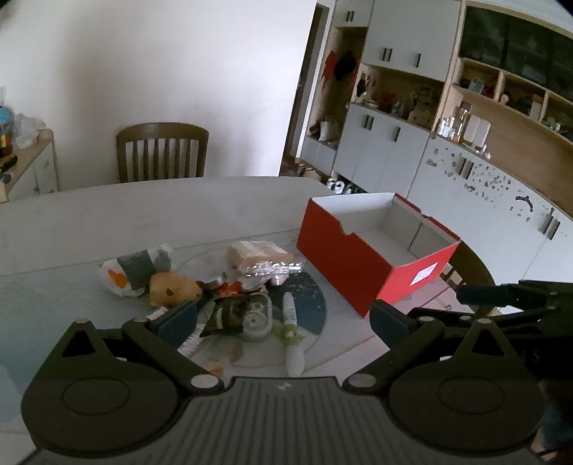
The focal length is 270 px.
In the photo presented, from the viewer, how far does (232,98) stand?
1.23 m

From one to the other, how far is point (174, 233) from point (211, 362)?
0.29 meters

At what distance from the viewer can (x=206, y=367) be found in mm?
298

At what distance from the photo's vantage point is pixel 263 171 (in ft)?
5.24

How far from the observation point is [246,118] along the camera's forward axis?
1.34 m

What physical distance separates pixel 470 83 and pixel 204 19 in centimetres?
204.6

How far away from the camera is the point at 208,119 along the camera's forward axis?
1243 mm

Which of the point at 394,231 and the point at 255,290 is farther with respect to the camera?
the point at 394,231

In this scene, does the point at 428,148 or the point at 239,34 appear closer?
the point at 239,34

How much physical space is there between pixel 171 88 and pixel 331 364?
1.29 meters

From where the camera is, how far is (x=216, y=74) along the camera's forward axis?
1.11 m

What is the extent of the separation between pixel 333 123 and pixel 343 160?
23.73 inches

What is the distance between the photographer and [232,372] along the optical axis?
0.30 m

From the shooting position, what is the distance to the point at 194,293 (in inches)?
14.40

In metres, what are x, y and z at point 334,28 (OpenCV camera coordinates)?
(0.607, -2.509, 2.423)

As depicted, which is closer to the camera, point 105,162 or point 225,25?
point 225,25

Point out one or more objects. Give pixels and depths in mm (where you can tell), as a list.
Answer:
- wrapped tan packet [258,254]: 416 mm
- round glass turntable [312,297]
- open red box [344,258]: 447 mm
- clear oval case [256,318]
- yellow plush toy [172,288]: 353 mm
- white tube [292,336]: 358 mm

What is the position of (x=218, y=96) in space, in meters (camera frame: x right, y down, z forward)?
(-0.327, -0.721, 1.195)
